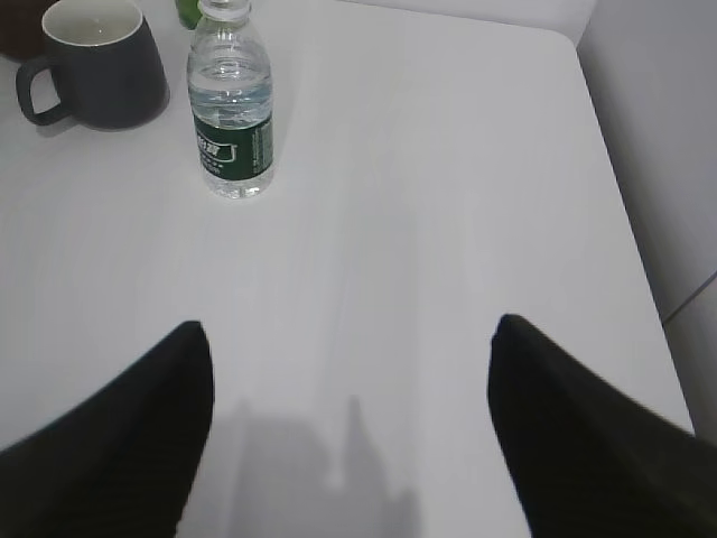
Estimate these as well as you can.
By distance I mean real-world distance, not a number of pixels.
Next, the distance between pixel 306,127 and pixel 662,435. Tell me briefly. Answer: The distance is about 49.9 cm.
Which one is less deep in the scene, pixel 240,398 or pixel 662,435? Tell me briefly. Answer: Pixel 662,435, I think.
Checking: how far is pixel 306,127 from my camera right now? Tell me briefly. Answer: It's about 54.2 cm away.
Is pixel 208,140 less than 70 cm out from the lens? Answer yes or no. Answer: yes
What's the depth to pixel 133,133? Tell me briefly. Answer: It's roughly 52.0 cm from the lens.
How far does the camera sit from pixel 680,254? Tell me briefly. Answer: Estimated at 47.7 cm.
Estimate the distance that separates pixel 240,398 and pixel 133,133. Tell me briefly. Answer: About 29.1 cm.
